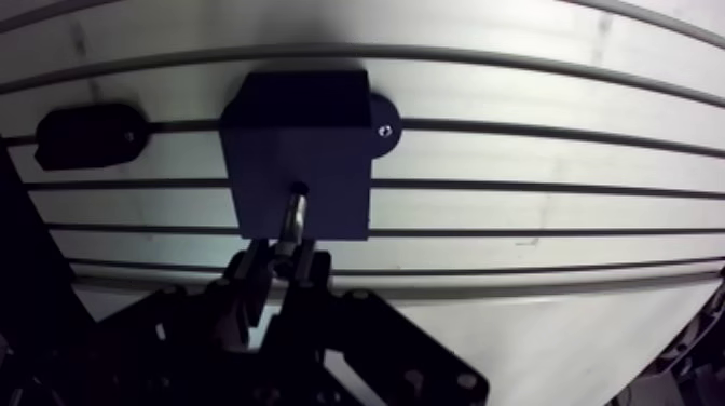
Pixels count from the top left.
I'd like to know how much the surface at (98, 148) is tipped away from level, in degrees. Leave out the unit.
15
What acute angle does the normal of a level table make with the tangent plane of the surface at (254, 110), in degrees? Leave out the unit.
0
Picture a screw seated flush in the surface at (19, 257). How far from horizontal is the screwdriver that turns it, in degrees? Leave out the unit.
5
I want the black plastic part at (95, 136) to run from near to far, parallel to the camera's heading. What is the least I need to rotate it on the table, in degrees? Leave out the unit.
86
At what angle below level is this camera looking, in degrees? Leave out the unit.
50
